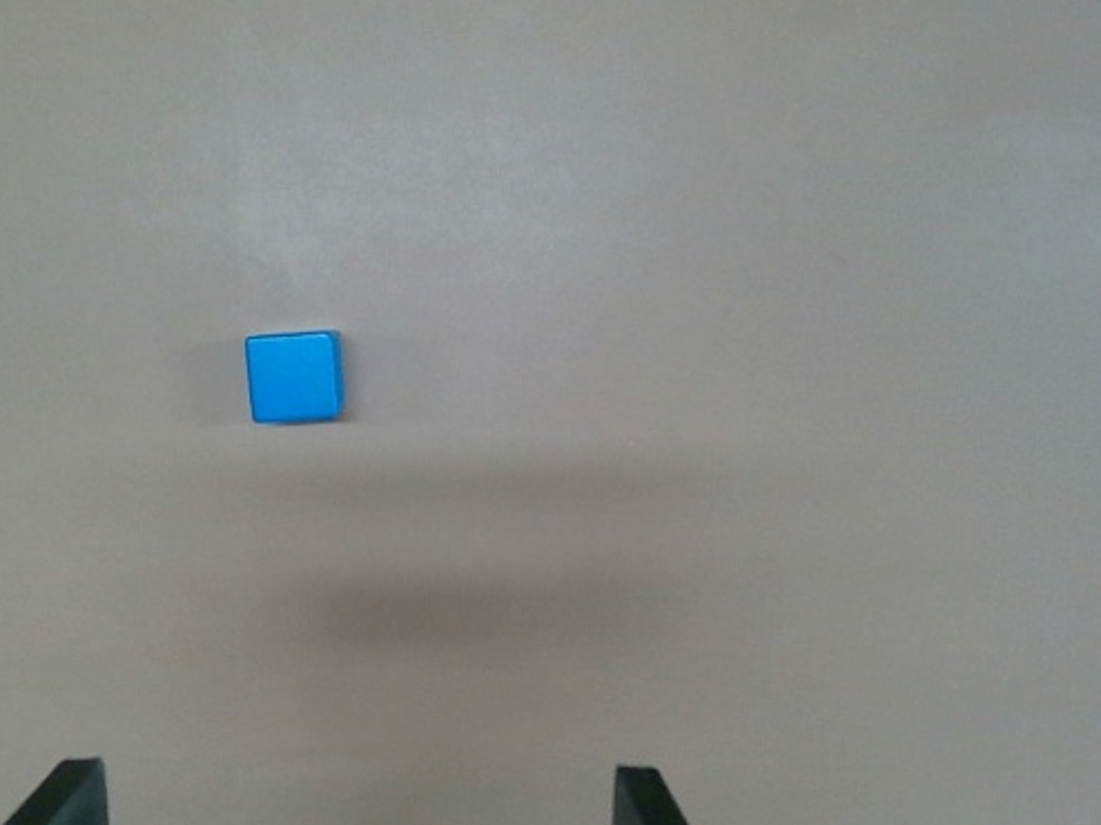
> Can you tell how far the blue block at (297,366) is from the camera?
Roughly 49.2 centimeters.
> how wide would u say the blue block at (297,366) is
Best guess: 5.2 centimeters.
